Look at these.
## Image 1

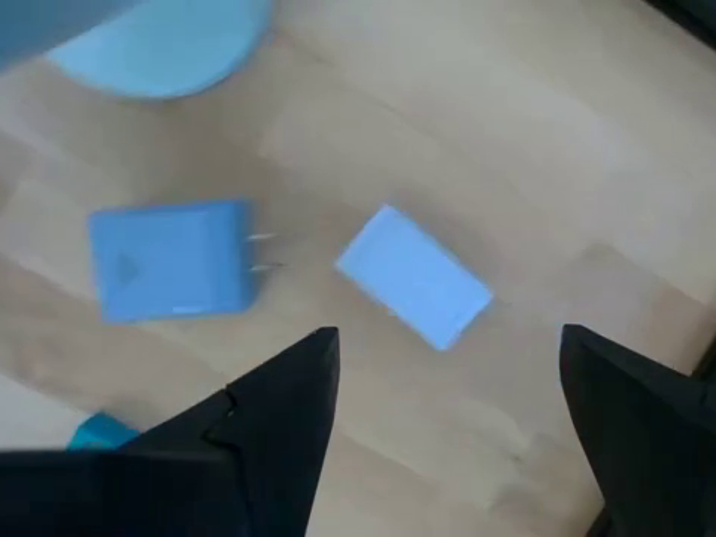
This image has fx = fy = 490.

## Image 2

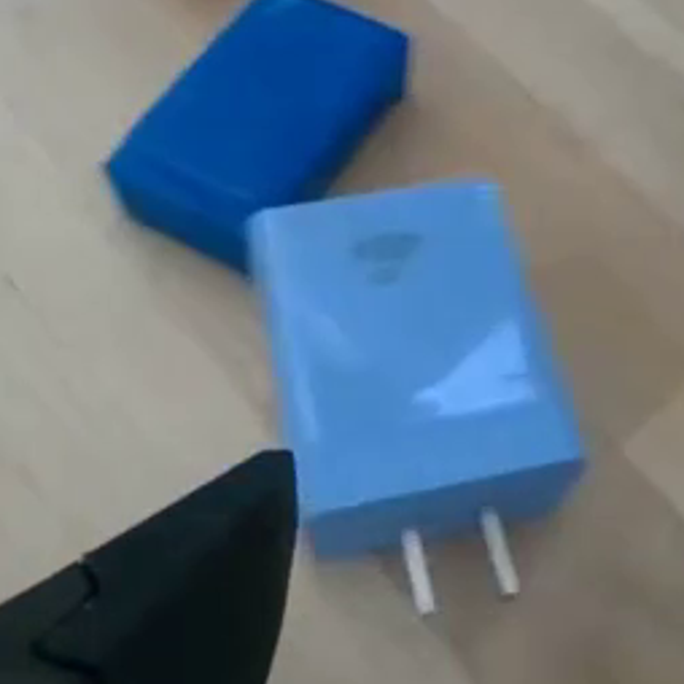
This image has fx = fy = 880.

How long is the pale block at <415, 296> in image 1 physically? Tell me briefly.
Roughly 6.1 cm at its longest.

